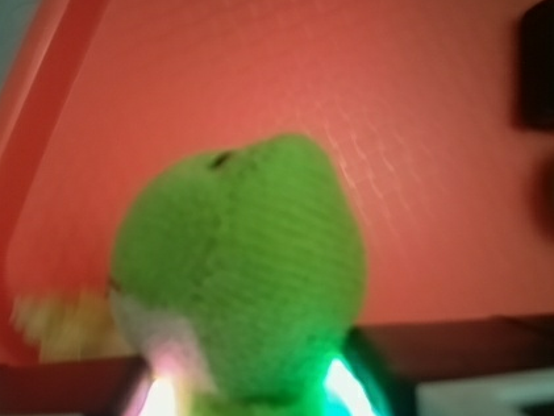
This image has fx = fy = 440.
How far away from the viewer does the red tray at column 287, row 30 sit (centimeters)? Digits only. Write 'absent' for anything that's not in the picture.
18.7
